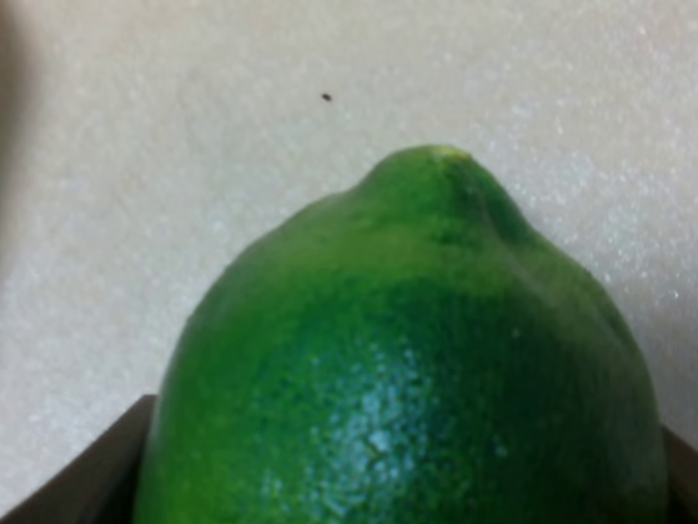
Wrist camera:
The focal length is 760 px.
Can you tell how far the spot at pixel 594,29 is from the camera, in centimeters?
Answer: 11.0 centimeters
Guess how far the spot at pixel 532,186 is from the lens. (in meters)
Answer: 0.117 meters
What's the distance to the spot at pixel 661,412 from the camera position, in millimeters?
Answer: 127 millimeters
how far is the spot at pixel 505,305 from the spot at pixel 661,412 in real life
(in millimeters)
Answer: 66 millimeters
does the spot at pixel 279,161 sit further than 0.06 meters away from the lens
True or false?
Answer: true
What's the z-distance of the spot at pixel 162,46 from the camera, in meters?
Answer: 0.112 meters
